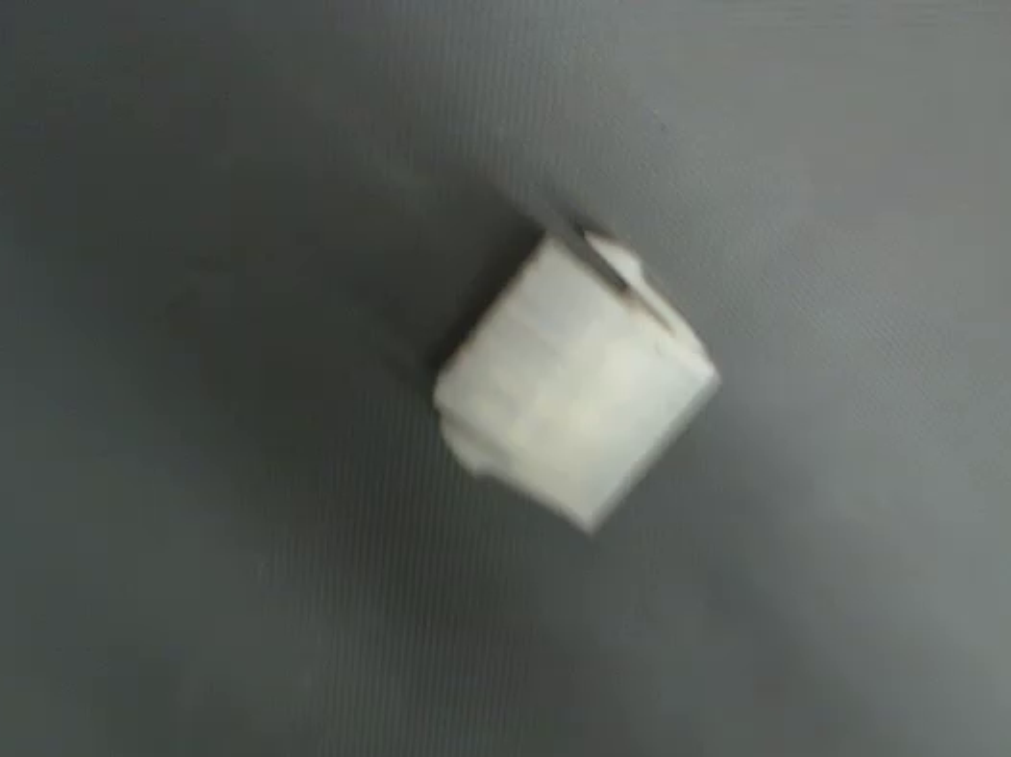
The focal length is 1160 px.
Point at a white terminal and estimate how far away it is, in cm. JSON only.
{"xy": [573, 381], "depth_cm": 13.3}
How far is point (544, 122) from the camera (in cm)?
13.6
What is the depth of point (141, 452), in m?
0.15
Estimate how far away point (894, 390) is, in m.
0.15
